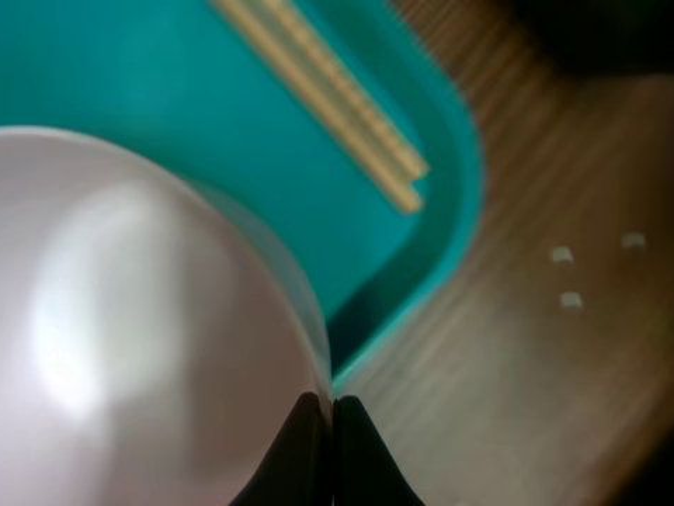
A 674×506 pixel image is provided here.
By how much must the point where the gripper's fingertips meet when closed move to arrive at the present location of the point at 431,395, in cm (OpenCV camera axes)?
(4.2, 2.5, 9.4)

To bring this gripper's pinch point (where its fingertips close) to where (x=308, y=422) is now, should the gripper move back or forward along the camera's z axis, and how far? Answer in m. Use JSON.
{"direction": "back", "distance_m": 0.017}

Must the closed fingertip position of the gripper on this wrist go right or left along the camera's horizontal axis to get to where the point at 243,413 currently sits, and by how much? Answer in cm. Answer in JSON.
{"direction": "left", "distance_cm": 2.6}

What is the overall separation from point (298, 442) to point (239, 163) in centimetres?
10.6

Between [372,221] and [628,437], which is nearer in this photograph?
[372,221]

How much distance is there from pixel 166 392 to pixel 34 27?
0.390ft

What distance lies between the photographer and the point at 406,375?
0.606ft

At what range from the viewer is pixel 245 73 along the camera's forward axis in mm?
149

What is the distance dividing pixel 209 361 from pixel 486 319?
0.367 feet

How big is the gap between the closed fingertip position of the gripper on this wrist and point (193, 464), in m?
0.069

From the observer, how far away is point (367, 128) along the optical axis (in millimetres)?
159

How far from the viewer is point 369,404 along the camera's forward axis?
0.601ft

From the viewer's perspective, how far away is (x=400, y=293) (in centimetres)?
16.2

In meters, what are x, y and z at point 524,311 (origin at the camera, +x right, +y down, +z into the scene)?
(0.079, 0.024, 0.192)

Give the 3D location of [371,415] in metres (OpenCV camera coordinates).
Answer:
(0.014, 0.066, 0.184)

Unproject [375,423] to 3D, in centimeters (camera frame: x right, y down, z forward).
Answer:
(1.6, 6.9, 18.5)

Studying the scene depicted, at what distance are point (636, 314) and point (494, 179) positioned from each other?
97mm

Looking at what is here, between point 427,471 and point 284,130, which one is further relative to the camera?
point 427,471

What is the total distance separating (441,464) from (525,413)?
0.143 ft

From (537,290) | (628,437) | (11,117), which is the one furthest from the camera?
(628,437)

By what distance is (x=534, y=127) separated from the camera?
17.8 centimetres

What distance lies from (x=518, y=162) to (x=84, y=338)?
16.9cm

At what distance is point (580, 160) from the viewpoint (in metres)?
0.186

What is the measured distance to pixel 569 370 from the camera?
0.665 feet

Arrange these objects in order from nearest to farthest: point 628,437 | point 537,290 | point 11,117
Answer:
point 11,117
point 537,290
point 628,437

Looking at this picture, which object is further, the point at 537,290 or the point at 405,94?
the point at 537,290

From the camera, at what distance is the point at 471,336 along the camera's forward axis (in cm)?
18.8
